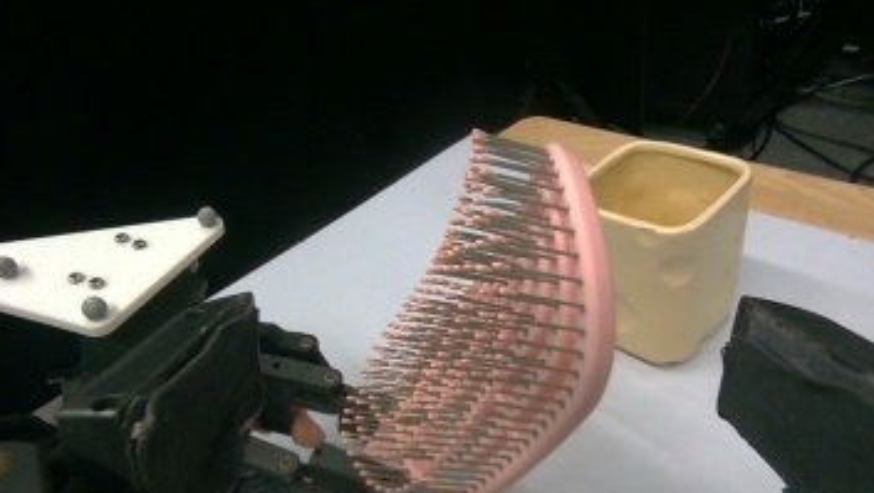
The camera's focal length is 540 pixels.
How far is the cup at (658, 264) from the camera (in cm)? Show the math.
True size ≈ 13.0 cm
Edges: (645, 359), (675, 145)
Size in the image = √((675 - 645)² + (359 - 145)²) = 216 px
Distance = focal length × true size / size in the image = 540 × 13.0 / 216 = 32.5 cm
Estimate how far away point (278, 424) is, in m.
0.24
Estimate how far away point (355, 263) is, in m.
0.50
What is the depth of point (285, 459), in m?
0.19
